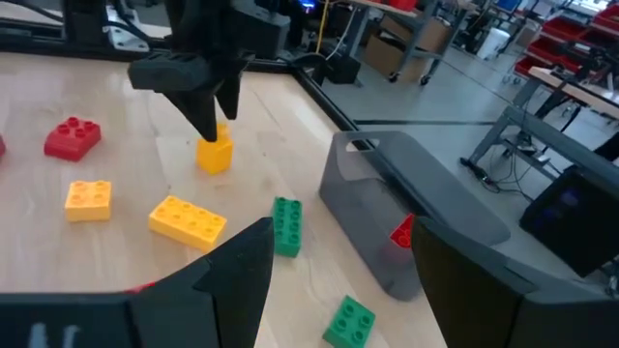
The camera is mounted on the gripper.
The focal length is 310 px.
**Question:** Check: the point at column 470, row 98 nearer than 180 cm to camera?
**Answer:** no

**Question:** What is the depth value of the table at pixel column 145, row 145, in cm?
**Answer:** around 37.3 cm

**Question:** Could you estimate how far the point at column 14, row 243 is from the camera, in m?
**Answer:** around 0.246 m

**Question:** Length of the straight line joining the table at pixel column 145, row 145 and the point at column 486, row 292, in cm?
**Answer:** around 39.2 cm

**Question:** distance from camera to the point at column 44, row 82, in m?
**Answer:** around 0.399 m

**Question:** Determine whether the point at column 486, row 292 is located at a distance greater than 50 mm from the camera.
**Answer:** yes

